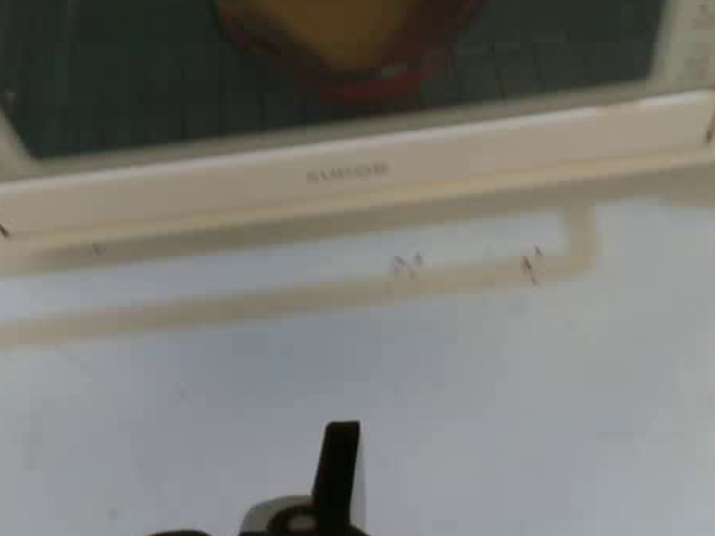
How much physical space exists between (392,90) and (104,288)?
7.75 inches

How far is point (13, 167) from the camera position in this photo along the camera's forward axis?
1.524 feet

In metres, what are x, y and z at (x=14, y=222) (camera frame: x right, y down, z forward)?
(-0.173, -0.023, 0.491)

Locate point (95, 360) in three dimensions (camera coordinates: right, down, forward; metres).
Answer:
(-0.135, 0.048, 0.498)

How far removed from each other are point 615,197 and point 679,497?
171mm

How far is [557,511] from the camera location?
16.47 inches

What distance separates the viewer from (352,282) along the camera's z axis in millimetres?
504

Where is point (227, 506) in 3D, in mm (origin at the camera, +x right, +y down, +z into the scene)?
(-60, 110, 441)

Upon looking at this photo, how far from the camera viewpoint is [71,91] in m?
0.44

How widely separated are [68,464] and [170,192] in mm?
141

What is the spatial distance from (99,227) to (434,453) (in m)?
0.21

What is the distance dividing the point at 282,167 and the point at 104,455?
0.537 ft

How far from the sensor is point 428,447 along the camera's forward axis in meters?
0.44

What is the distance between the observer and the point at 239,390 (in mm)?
476

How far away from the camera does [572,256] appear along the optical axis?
49.5cm

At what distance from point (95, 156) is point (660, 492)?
30.5cm

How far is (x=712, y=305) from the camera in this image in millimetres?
466

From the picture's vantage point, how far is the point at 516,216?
0.52 m
